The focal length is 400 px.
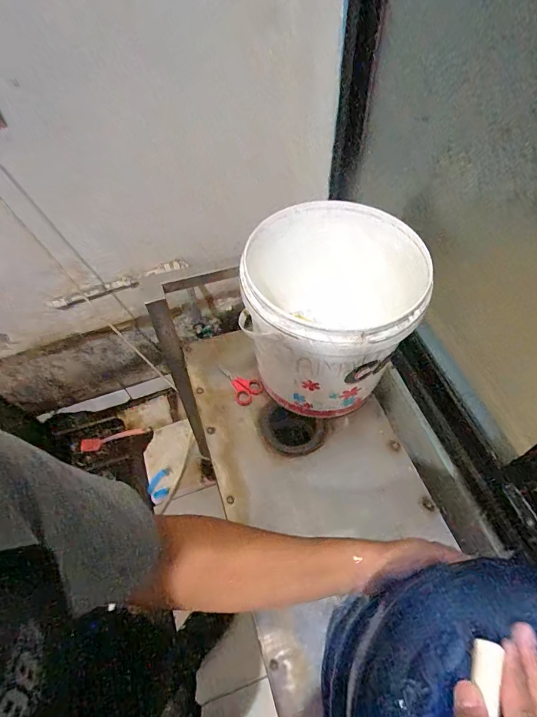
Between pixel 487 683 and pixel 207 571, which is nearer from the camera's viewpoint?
pixel 487 683

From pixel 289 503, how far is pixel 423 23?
2.858 feet

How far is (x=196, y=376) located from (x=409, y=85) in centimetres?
71.4

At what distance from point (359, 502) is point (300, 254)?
487mm

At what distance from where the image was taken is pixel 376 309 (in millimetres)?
860

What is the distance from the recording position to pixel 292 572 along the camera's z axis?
0.441 m

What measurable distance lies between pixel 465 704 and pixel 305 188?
1.146 meters

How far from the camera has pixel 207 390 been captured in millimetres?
855

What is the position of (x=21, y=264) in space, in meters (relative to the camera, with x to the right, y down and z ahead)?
(-0.634, -0.241, 1.022)

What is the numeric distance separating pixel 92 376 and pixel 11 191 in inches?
27.95

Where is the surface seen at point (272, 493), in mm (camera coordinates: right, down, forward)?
(8, 251, 740)

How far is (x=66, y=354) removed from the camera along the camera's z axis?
1.297 meters

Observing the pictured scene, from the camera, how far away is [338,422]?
0.797 m

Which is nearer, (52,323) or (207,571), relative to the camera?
(207,571)

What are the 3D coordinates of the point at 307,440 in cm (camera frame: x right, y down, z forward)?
(7.8, 16.2, 78.8)

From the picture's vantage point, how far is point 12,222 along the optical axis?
0.906m

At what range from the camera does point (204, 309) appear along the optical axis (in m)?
1.346

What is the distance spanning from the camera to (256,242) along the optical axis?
29.91 inches

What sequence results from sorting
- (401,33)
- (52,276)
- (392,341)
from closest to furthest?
(392,341) → (401,33) → (52,276)

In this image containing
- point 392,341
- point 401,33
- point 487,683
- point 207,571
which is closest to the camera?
point 487,683

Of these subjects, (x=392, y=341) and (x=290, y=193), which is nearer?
(x=392, y=341)

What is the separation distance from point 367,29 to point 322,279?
0.429 m

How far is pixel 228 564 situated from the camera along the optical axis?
0.433m
